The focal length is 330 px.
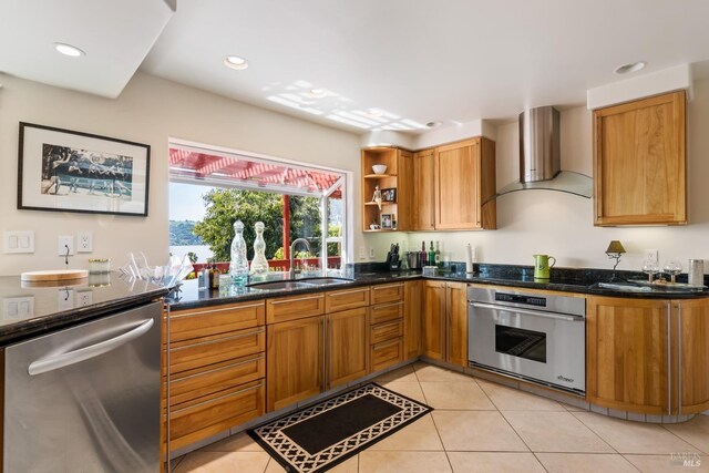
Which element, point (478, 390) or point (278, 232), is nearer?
point (478, 390)

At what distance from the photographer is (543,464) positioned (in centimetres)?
181

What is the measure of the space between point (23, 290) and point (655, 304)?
133 inches

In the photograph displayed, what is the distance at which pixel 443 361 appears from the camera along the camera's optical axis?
321 centimetres

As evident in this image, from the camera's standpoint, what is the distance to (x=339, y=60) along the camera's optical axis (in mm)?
2121

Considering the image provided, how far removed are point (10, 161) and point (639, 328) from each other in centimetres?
393

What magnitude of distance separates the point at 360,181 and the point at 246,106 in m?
1.44

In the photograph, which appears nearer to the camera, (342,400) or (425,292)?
(342,400)

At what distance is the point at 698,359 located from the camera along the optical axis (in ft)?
7.23

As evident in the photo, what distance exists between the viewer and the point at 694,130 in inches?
97.2

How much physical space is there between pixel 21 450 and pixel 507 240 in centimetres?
358

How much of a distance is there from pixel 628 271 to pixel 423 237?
1.97m

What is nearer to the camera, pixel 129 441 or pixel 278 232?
pixel 129 441

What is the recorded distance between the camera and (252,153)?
2.81 m

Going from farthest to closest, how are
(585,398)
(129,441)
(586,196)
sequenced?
(586,196) → (585,398) → (129,441)

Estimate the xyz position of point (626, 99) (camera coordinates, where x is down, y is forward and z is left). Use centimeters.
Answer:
(-102, 246, -203)

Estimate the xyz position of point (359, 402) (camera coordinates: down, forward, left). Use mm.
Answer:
(1270, 2516, -38)

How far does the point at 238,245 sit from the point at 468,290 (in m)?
2.05

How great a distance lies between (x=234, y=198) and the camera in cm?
302

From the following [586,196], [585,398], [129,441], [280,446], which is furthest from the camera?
[586,196]

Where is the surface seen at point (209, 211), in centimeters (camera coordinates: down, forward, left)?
(-22, 289, 127)

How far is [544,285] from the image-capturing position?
101 inches

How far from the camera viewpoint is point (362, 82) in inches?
96.0
